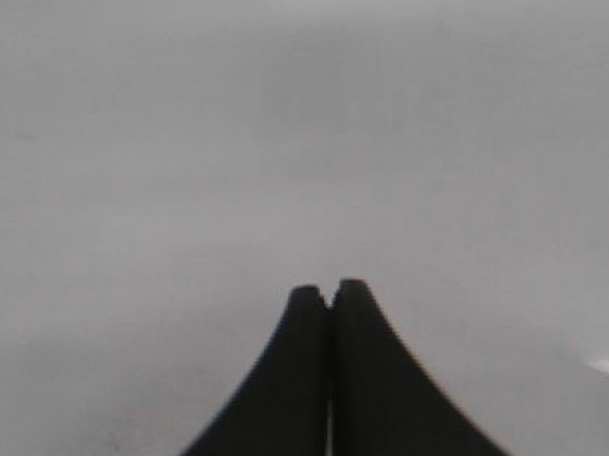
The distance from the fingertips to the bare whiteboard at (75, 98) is 4.0 in.
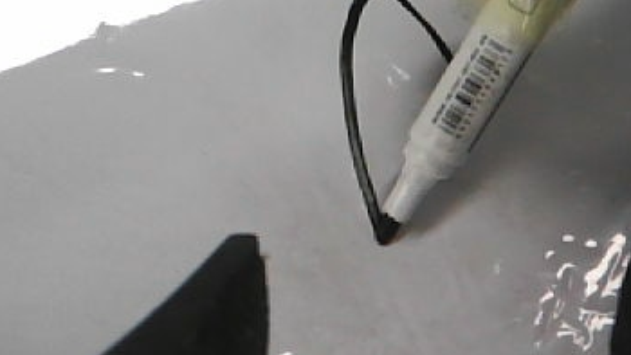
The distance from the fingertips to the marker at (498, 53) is 3.6 in.
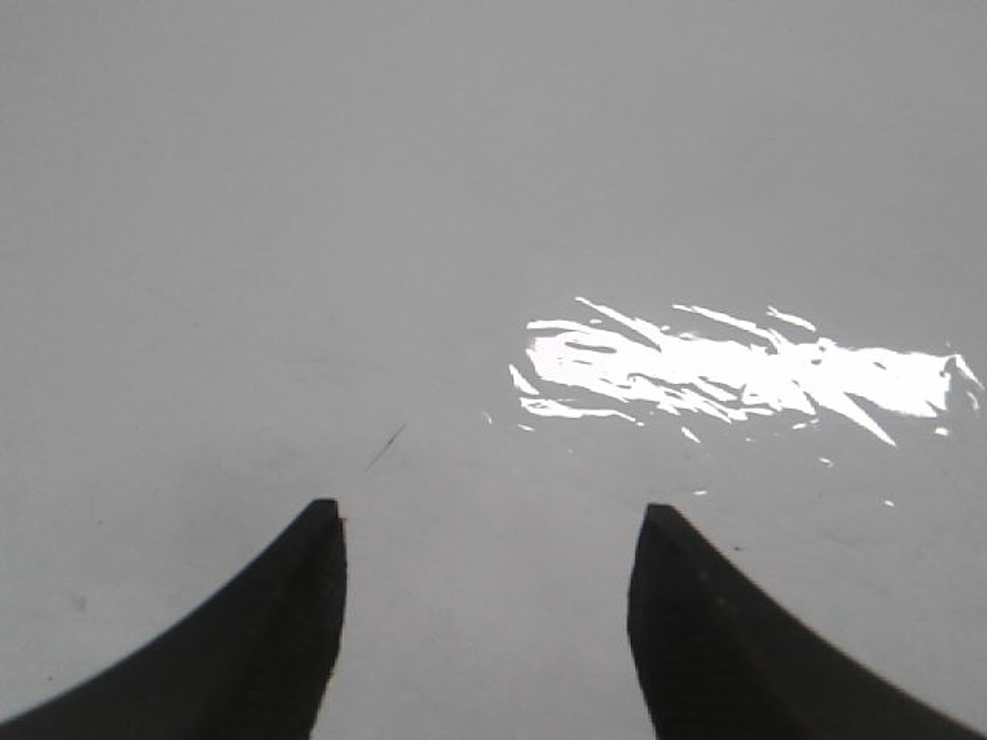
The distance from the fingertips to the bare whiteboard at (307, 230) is 6.6 in.
